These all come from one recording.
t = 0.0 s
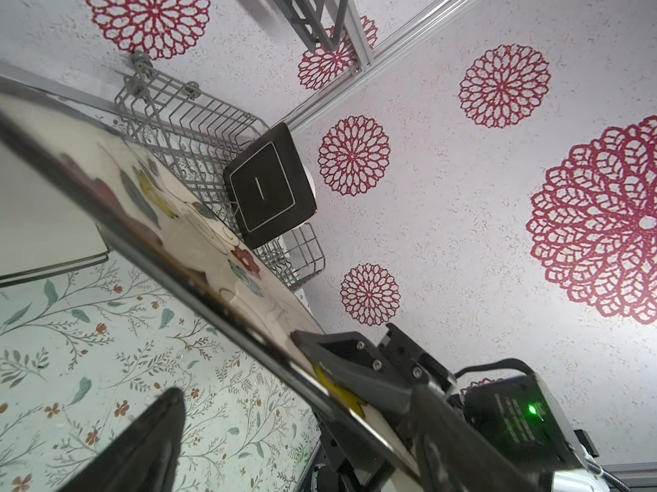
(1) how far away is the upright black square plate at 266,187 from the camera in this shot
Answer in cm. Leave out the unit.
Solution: 57.6
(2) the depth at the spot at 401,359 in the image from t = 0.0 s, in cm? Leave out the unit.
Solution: 21.6
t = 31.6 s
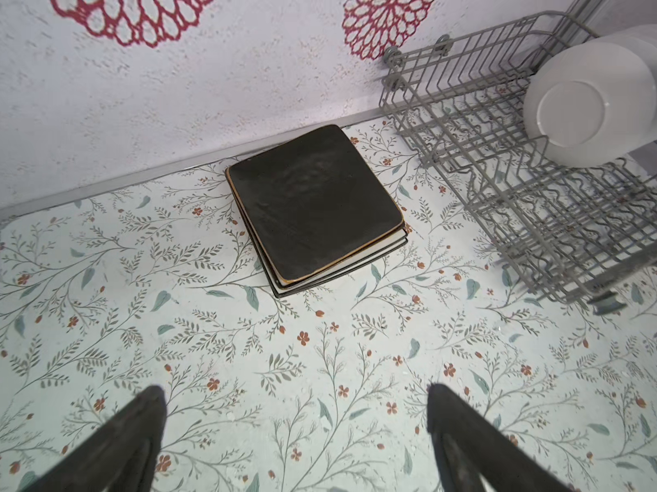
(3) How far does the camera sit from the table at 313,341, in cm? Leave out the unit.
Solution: 38.0
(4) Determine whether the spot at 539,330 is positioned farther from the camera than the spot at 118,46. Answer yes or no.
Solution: Yes
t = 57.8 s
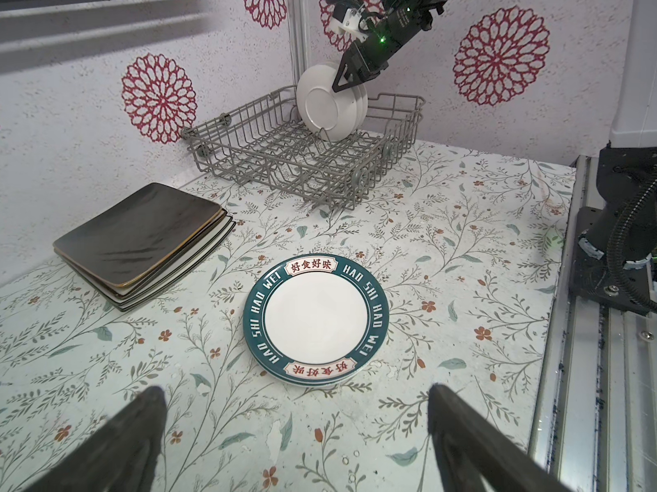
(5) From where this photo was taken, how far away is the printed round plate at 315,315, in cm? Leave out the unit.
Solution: 35.4
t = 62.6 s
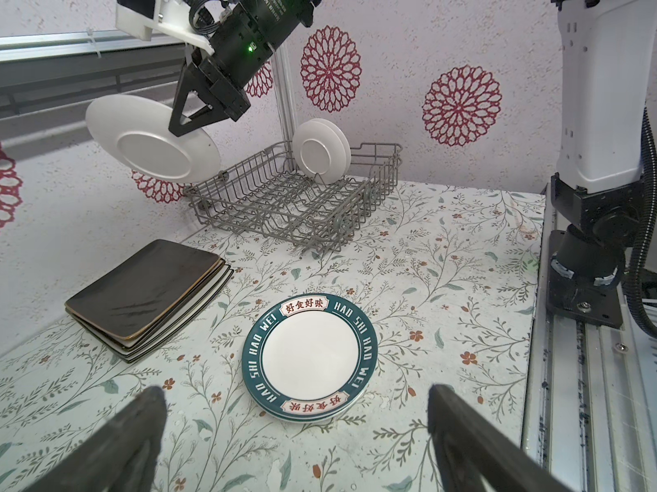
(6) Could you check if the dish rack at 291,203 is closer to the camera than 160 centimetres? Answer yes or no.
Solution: Yes
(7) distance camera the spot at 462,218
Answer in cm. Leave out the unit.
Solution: 62.0
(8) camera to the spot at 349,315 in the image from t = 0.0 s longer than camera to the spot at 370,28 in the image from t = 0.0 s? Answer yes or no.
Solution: Yes
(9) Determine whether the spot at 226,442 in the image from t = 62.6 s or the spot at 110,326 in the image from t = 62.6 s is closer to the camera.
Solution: spot at 226,442 in the image from t = 62.6 s
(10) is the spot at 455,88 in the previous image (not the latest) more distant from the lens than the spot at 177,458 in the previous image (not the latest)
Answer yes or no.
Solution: Yes
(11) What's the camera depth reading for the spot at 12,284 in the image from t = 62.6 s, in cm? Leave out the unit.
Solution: 45.4
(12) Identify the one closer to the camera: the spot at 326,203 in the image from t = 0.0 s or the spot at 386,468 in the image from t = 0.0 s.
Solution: spot at 386,468 in the image from t = 0.0 s
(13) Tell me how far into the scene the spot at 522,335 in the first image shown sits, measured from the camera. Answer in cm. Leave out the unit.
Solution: 71.2
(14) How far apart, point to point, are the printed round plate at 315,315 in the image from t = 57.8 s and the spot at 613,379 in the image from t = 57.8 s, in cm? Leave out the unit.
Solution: 30.9
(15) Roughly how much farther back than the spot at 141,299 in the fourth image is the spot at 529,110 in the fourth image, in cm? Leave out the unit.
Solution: 21.3
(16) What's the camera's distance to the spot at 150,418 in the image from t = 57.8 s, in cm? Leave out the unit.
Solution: 7.8
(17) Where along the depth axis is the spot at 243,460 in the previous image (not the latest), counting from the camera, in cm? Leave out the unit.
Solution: 25.7
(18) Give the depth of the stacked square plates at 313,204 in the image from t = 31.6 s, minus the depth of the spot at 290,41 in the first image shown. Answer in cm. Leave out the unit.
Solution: -16.5
